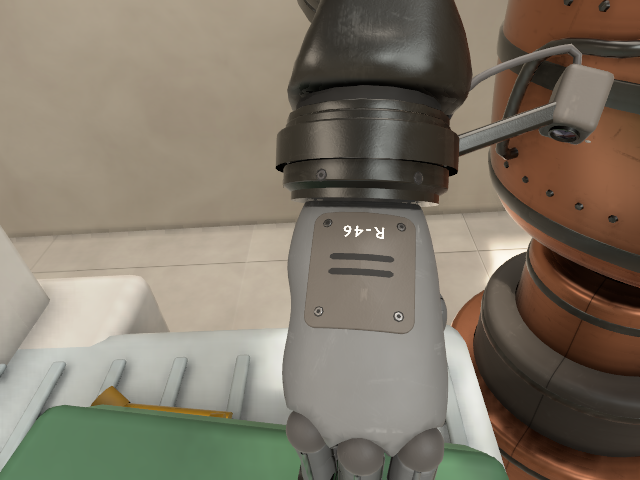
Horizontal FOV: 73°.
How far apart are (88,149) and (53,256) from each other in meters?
0.503

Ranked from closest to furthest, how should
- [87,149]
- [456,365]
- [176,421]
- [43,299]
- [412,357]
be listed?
[412,357] < [176,421] < [456,365] < [43,299] < [87,149]

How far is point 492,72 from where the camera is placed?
16.7 centimetres

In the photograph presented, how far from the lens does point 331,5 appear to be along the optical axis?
0.131m

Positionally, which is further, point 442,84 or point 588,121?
point 588,121

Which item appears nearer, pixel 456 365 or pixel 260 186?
pixel 456 365

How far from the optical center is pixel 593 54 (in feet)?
0.968

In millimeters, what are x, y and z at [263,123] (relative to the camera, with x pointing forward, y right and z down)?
(1614, -211, -435)

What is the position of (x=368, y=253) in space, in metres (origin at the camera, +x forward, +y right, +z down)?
(0.139, 0.016, 0.004)

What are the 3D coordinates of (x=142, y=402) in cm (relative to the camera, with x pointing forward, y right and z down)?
(35.2, -14.5, 13.2)

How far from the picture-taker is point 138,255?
179.9 cm

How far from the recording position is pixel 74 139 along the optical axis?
65.50 inches

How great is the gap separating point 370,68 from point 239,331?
0.323m

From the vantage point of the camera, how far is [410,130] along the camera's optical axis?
129mm

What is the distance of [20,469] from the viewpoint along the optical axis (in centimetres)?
23.7

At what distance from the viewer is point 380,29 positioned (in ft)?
0.426

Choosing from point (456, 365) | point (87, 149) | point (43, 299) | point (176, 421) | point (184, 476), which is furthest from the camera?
point (87, 149)

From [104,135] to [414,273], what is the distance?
1.786 meters

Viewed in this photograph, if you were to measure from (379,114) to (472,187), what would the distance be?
176.4 centimetres

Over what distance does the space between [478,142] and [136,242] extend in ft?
6.256

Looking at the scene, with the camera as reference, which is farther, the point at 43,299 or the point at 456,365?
the point at 43,299

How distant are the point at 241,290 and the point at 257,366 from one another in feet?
4.081

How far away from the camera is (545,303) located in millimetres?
565
